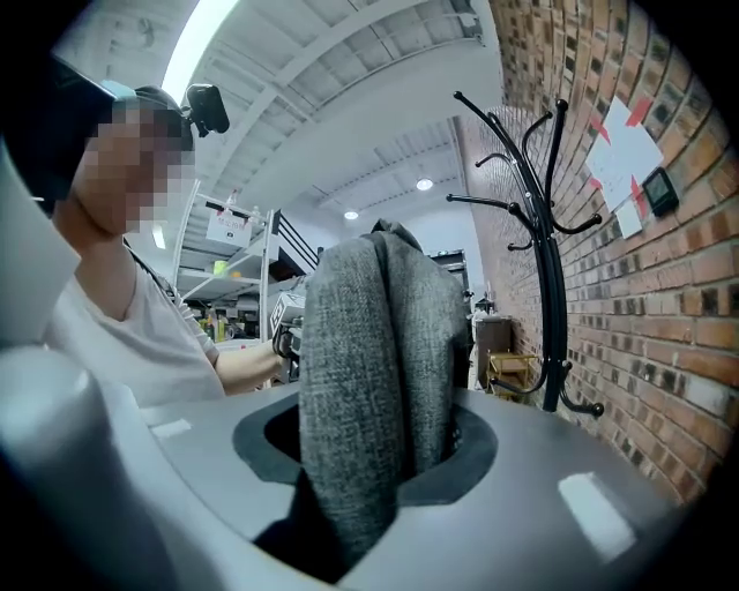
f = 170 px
Taking depth into account, the surface at x=342, y=141 and the surface at x=438, y=167 are 4.66 m apart.
Along the camera's viewing axis, the surface at x=342, y=141 is 1.06 m out.
The camera sees the surface at x=269, y=358 at a depth of 0.28 m.
Measured from the camera, the surface at x=437, y=209 is 5.07 m away.
The distance of the surface at x=378, y=169 from the surface at x=437, y=209 is about 2.21 m.
The surface at x=378, y=169 lies at roughly 4.51 m from the camera.
In the real scene, the surface at x=269, y=358 and the surface at x=370, y=194 are separated by 6.21 m, point to point.
